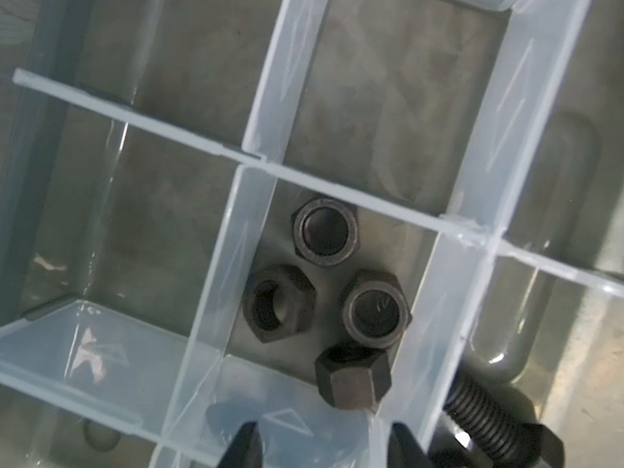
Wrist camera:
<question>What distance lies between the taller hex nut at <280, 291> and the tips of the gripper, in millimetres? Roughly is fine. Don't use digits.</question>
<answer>sixty-two millimetres</answer>
